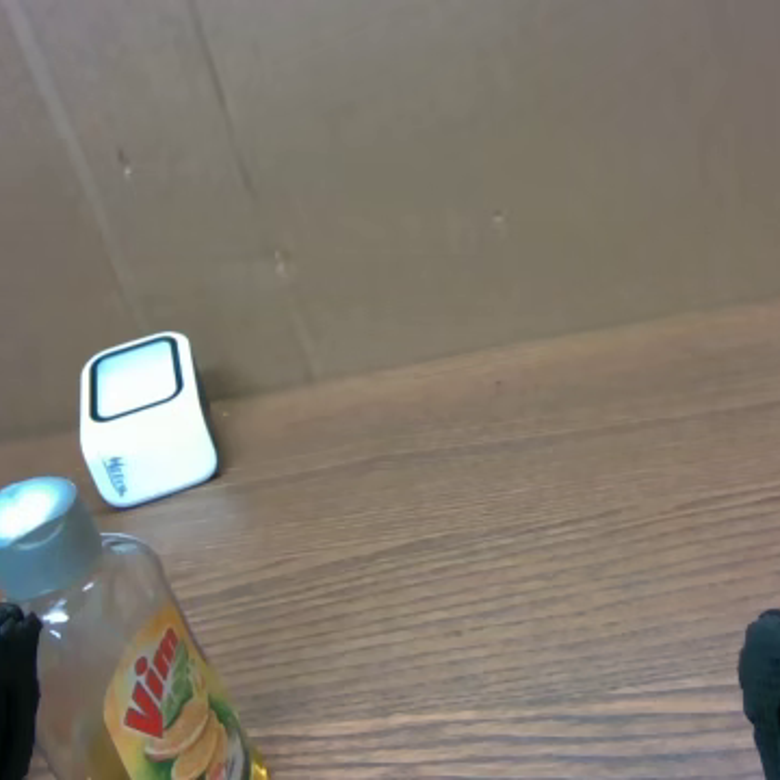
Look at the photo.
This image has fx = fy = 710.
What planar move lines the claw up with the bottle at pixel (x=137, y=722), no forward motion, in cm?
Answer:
8.6 to the left and 11.7 down
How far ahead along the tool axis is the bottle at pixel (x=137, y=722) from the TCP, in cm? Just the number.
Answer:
8.5
